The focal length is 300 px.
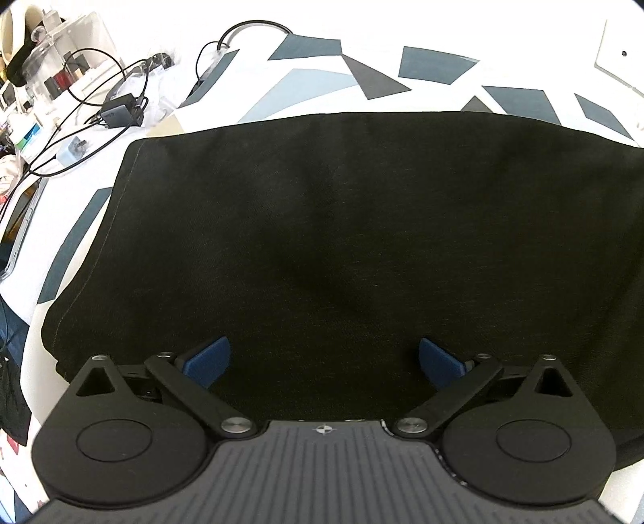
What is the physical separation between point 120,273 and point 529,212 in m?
0.29

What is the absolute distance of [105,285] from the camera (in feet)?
0.60

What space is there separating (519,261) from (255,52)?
1.441 ft

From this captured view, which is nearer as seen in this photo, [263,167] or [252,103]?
[263,167]

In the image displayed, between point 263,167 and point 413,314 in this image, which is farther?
point 263,167

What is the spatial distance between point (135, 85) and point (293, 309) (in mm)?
533

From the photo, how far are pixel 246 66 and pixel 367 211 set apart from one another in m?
0.33

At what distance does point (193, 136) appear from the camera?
237 mm

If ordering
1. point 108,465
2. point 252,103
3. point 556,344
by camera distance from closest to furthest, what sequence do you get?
1. point 108,465
2. point 556,344
3. point 252,103

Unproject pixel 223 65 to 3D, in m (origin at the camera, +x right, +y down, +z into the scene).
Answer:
(-0.154, -0.299, 0.362)

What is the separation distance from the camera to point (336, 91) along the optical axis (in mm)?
282

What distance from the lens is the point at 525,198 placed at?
16.4 cm

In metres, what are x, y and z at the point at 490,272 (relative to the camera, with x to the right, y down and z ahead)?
(0.095, 0.006, 0.152)

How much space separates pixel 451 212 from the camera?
170 mm

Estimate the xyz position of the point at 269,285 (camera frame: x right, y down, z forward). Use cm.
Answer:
(-3.2, 1.4, 17.0)

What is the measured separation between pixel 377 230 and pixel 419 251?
0.090ft

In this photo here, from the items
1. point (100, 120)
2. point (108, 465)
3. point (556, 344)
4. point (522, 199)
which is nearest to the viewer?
point (108, 465)

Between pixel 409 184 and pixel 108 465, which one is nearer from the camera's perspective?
pixel 108 465

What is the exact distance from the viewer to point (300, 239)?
0.584 feet

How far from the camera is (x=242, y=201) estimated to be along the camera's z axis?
0.645 feet

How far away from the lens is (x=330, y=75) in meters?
0.30

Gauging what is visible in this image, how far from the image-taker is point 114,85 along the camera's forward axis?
42.2cm

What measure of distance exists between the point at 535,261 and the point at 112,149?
443mm
